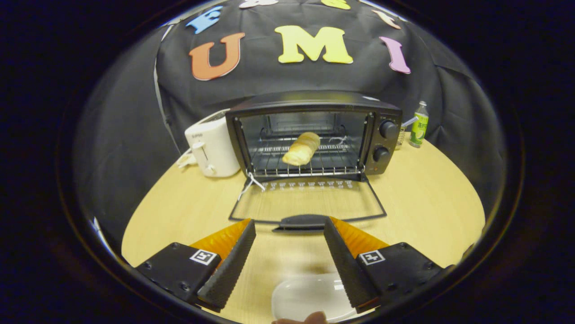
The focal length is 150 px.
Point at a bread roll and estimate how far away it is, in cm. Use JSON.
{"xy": [301, 148], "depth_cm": 26.1}
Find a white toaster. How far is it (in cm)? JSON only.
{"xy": [211, 146], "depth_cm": 29.0}
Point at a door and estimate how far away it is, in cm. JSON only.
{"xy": [307, 204], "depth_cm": 26.2}
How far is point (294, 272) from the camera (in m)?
0.156
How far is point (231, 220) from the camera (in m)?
0.237
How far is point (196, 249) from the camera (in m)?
0.066
